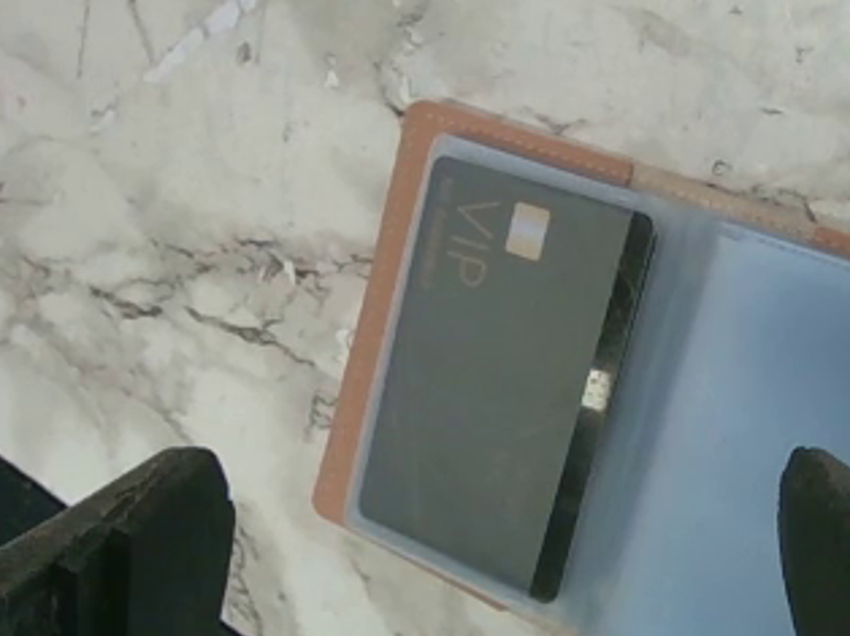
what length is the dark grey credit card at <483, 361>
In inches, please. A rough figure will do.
3 inches.
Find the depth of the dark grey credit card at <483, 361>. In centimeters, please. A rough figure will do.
25 centimeters.
